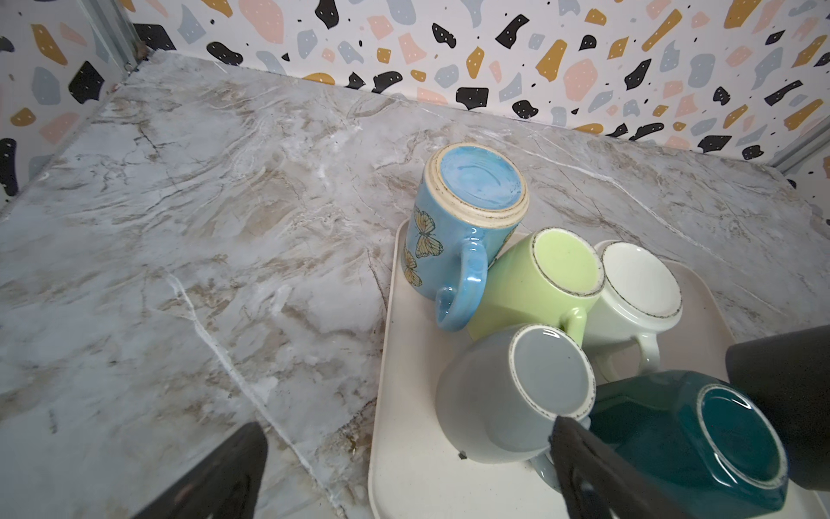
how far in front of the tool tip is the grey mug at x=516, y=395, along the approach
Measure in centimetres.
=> 4.6
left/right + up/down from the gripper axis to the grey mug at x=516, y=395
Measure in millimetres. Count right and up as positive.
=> (55, -35)
